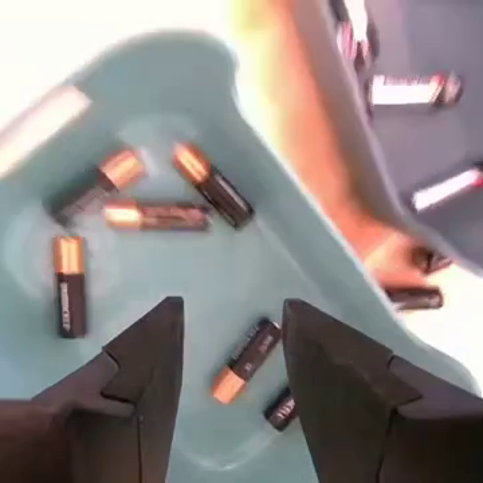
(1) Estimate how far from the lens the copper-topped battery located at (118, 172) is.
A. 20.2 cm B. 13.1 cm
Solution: A
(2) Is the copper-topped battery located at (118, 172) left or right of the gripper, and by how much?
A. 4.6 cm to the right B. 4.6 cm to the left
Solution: B
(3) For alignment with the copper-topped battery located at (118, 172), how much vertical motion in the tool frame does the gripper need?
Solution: 1.8 cm up
